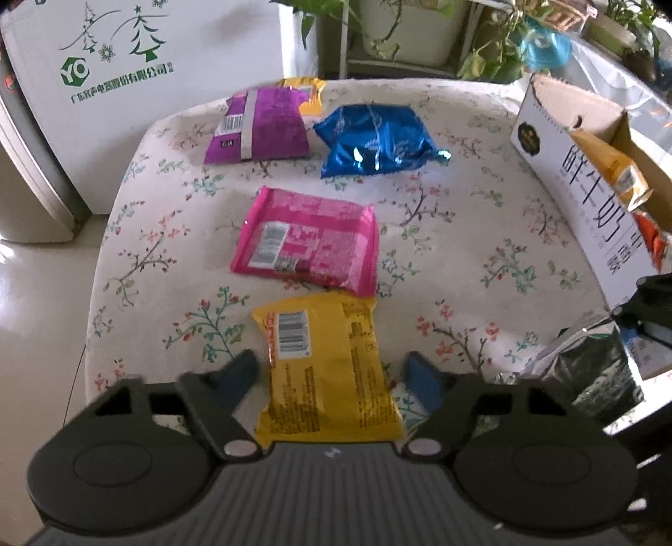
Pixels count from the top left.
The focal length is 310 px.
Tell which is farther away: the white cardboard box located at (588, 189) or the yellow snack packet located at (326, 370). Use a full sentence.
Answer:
Comparing the white cardboard box located at (588, 189) with the yellow snack packet located at (326, 370), the object at greater depth is the white cardboard box.
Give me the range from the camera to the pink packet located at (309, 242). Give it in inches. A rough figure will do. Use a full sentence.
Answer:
The pink packet located at (309, 242) sits 7 in from the camera.
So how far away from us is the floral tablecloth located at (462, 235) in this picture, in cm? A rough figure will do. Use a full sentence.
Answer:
The z-distance from the camera to the floral tablecloth located at (462, 235) is 21 cm.
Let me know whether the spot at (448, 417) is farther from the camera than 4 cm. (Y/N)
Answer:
Y
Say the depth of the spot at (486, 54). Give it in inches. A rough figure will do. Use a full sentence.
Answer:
The distance from the camera to the spot at (486, 54) is 12 in.
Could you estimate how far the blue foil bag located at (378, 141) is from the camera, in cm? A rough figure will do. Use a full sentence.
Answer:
The distance from the camera to the blue foil bag located at (378, 141) is 19 cm.
